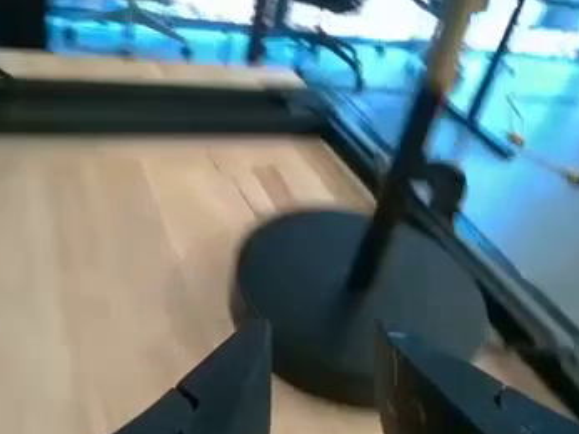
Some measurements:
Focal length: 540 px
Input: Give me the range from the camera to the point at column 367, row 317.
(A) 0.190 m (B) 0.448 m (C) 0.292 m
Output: (C)
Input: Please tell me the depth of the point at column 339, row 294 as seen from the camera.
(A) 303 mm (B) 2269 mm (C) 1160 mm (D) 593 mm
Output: (A)
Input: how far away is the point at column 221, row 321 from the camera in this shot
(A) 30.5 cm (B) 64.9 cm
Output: (A)
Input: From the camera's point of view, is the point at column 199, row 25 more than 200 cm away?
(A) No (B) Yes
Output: (B)
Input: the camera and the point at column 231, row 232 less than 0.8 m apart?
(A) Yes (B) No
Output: (A)
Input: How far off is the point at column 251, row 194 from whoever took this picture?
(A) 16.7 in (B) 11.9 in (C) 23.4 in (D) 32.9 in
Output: (A)
